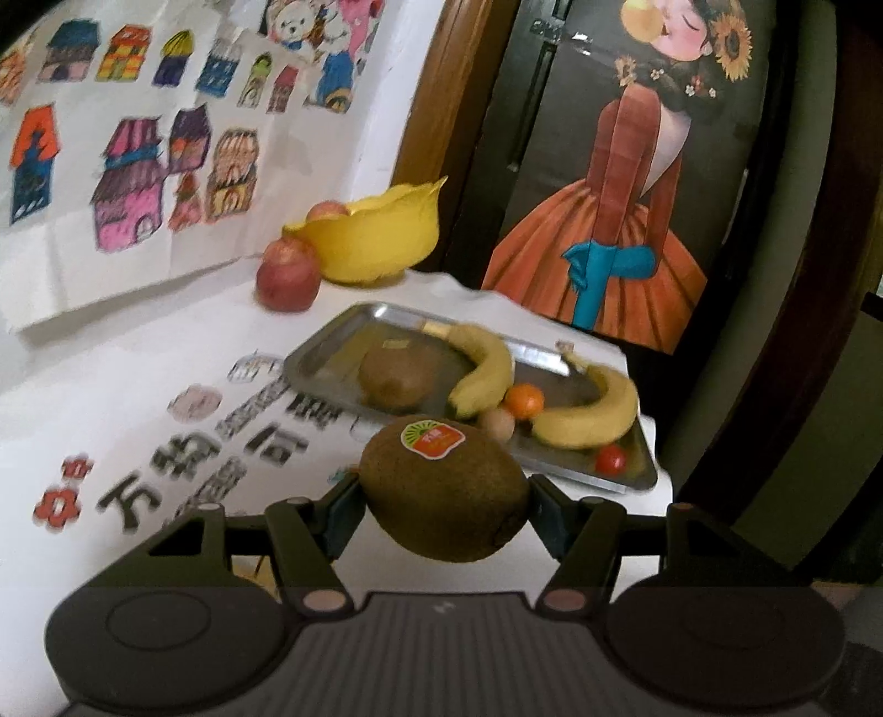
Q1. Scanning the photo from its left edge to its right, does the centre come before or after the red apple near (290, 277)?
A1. after

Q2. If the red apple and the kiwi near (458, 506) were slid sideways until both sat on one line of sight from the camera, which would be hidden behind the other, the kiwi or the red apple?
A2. the red apple

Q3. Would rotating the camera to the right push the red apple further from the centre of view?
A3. yes

